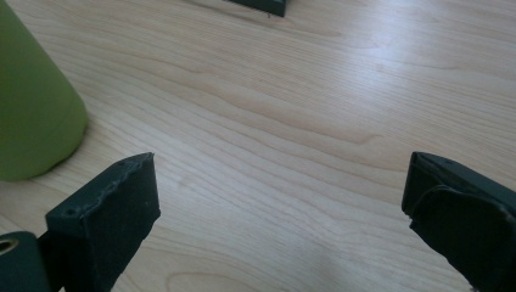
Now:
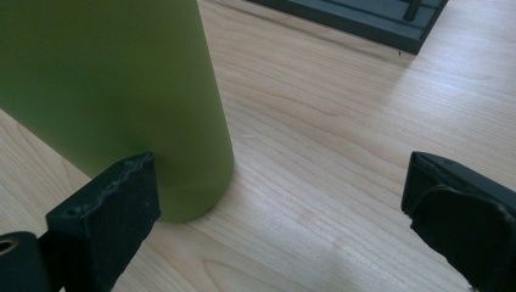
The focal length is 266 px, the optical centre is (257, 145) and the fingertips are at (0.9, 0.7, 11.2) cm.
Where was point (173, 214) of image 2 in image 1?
[15, 172]
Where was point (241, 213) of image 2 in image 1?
[94, 165]
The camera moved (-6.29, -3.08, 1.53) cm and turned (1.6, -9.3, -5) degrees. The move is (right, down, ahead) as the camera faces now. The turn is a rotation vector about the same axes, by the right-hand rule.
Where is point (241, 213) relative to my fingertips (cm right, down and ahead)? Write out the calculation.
Same point in image 1: (94, 165)
Lens distortion: small
Corrected for the turn = (94, 165) rotated by (-1.6, 9.3, 5) degrees = (147, 159)
Parallax in x = 147 − 241 = -94 px
Pixels from centre = 147 − 257 = -110 px
Depth = (focal length × move right − pixels from centre × move ahead) ÷ parallax = (266 × (-6.29) − (-110) × 1.53) ÷ (-94) = (-1673.14 − (-168.3)) ÷ (-94) = -1504.84 ÷ (-94) = 16.0 cm
Right of the camera = (x − centre x) × depth ÷ focal length = (241 − 257) × 16.0 ÷ 266 = -1.0 cm
Down from the camera = (y − centre y) × depth ÷ focal length = (213 − 145) × 16.0 ÷ 266 = 4.1 cm
From the fingertips = (right, down, depth) − fingertips = (-1.0, 4.1, 16.0) − (0.9, 0.7, 11.2) = (-1.9, 3.4, 4.8) cm
Would closing now pinch that exact spot? no
